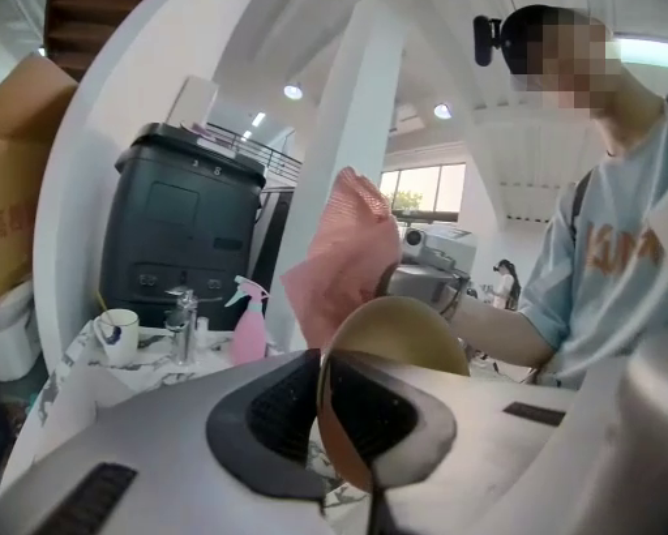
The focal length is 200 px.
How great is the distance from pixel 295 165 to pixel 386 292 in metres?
7.166

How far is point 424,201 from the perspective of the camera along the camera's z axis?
4535mm

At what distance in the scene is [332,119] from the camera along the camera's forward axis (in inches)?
23.92

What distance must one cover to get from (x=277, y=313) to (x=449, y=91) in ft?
7.305

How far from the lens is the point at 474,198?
12.111ft

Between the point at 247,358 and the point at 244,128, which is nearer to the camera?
the point at 247,358

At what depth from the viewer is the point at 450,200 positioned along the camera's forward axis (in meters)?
4.042

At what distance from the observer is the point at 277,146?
5.483 meters

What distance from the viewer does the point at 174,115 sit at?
3.279 feet

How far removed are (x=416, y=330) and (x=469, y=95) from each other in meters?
2.427

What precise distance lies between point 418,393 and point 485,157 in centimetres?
318.2

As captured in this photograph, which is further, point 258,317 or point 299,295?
point 258,317

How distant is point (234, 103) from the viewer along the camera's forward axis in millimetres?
3797

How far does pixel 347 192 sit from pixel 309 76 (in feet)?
17.894

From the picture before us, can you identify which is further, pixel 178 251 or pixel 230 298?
pixel 230 298

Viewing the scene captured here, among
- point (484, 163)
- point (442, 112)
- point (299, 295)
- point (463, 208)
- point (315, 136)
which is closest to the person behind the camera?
point (299, 295)

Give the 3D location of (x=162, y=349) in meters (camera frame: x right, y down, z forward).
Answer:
(-0.383, 0.192, 0.342)

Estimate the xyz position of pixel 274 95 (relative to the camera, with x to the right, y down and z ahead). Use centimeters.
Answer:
(-145.8, -431.2, 381.2)

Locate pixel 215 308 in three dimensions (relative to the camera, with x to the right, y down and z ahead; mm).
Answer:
(-453, 164, 686)

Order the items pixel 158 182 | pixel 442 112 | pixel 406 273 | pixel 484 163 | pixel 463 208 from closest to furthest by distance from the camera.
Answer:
pixel 406 273 < pixel 158 182 < pixel 484 163 < pixel 442 112 < pixel 463 208

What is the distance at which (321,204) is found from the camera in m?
0.580

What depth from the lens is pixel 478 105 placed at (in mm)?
1411

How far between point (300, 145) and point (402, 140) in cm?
310.4
